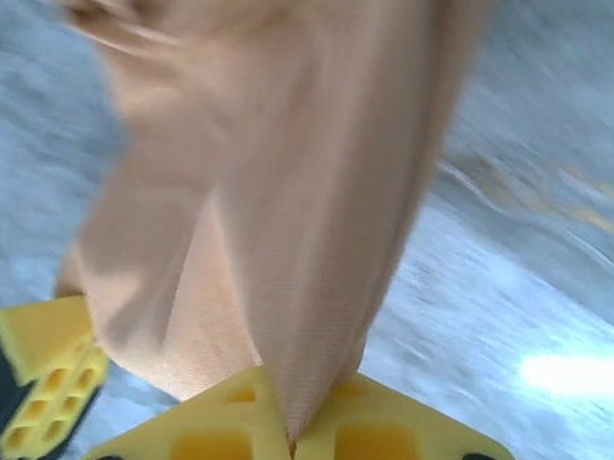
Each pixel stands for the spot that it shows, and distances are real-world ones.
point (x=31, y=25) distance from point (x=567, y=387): 32.4 cm
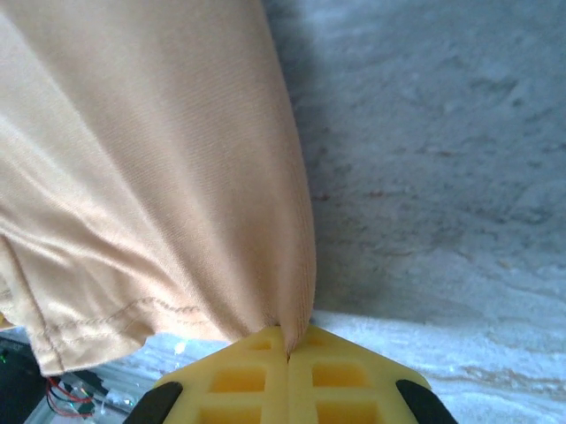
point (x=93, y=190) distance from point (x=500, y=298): 9.2 cm
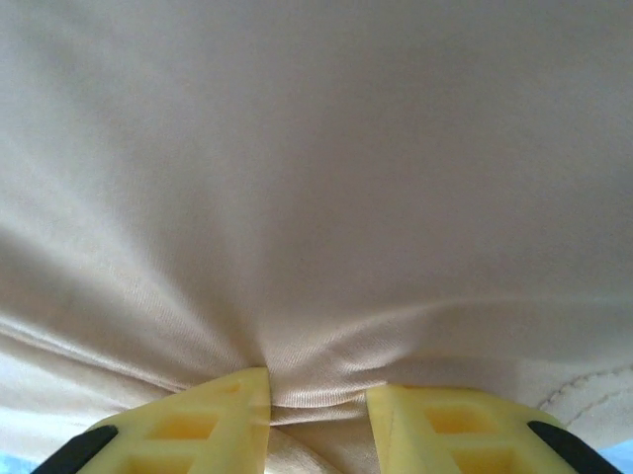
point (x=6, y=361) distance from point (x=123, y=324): 4.1 cm
